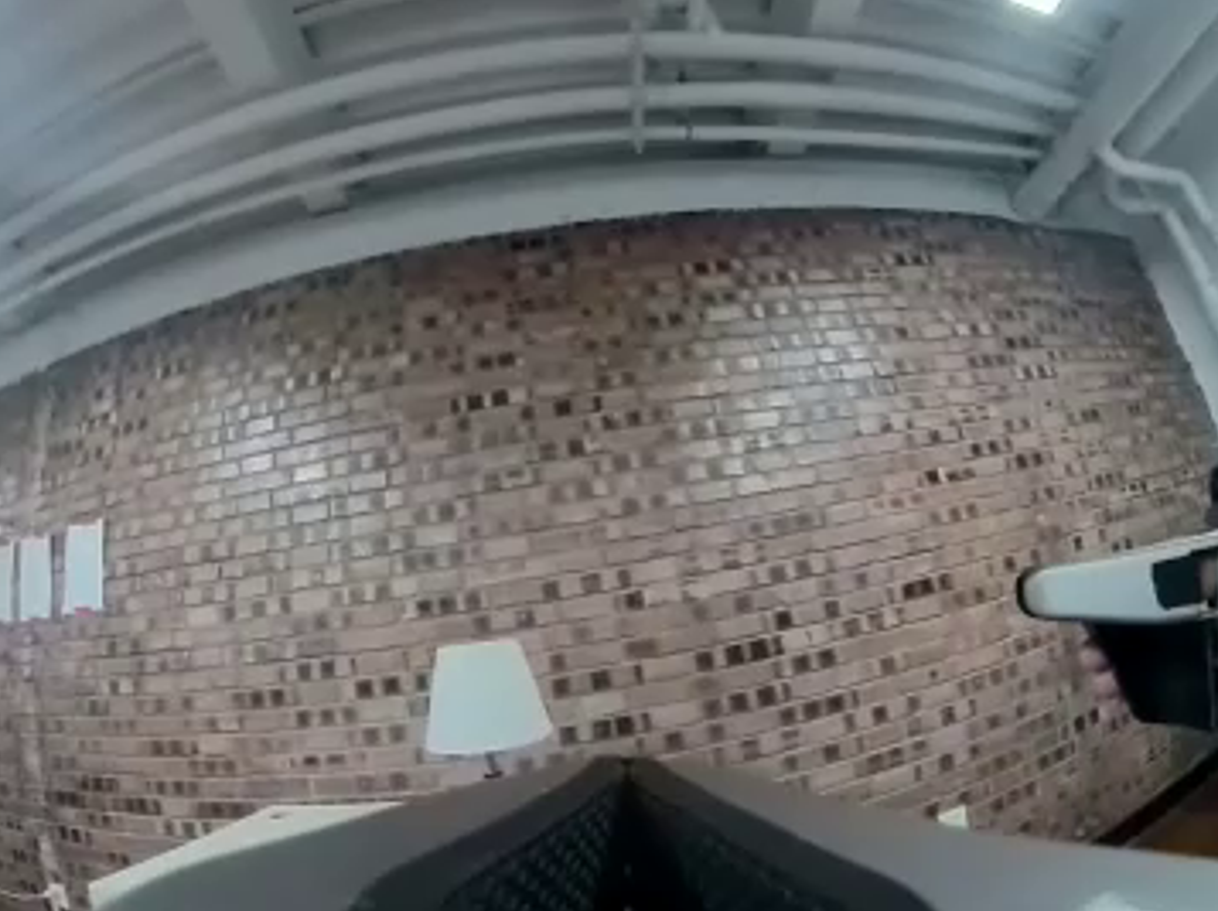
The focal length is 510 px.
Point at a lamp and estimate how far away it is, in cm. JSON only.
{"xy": [489, 704], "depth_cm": 77.7}
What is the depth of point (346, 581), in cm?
127.1
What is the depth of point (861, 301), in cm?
155.1
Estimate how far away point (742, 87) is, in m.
1.282
